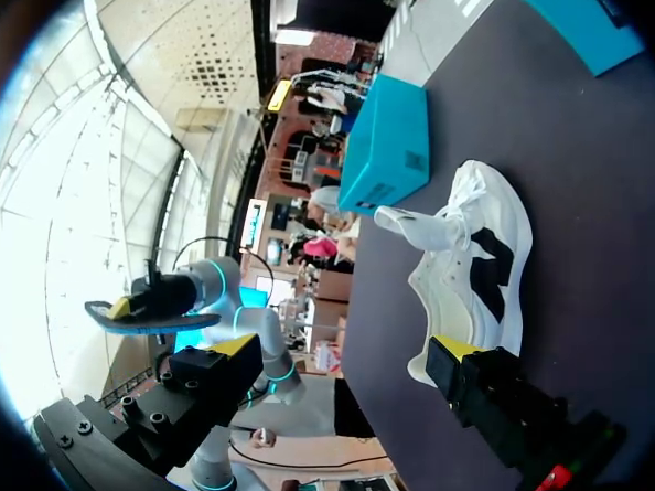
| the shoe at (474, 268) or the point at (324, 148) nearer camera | shoe at (474, 268) |
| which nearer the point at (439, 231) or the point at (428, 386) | point at (439, 231) |
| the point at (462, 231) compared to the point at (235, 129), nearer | point at (462, 231) |
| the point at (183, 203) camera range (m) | 5.3 |
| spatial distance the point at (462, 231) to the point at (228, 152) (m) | 6.6 |
